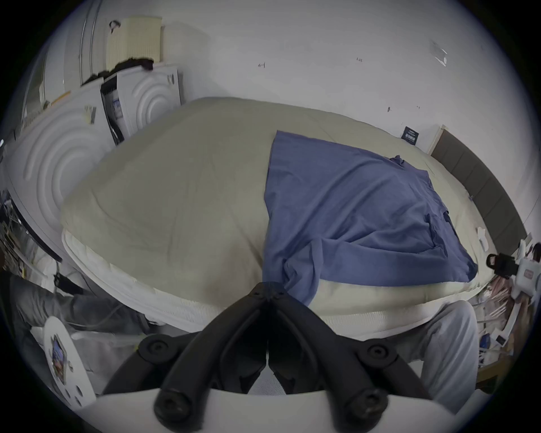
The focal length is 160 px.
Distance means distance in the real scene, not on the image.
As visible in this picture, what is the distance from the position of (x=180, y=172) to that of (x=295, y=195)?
250mm

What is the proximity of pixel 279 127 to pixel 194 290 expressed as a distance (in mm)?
546

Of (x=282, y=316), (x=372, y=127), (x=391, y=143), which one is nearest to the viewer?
(x=282, y=316)

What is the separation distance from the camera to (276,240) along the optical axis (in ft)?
0.726

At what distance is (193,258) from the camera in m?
0.195

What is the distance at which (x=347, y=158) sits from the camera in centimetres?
41.4

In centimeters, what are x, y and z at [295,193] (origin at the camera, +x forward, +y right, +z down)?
(29.1, 4.5, -4.3)

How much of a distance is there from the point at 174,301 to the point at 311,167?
14.64 inches

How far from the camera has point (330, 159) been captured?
0.394 metres

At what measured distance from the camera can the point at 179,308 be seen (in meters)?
0.162

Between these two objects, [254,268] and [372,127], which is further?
[372,127]

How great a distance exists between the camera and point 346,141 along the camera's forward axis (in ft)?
1.674

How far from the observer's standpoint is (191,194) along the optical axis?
0.880ft

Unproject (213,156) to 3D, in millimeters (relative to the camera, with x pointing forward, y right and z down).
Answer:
(354, -139, -147)

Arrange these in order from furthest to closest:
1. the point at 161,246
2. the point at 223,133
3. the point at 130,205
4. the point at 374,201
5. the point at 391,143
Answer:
the point at 391,143, the point at 223,133, the point at 374,201, the point at 130,205, the point at 161,246

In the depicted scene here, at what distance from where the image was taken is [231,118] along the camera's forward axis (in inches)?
21.59

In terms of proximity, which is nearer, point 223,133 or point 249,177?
point 249,177

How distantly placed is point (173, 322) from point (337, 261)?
0.240 meters

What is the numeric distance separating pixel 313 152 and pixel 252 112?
1.408 feet

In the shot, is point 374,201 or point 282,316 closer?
point 282,316

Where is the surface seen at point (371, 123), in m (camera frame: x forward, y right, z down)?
(0.944, 0.779, -0.725)

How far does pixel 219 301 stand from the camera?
0.546 ft

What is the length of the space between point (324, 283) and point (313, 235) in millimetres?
73
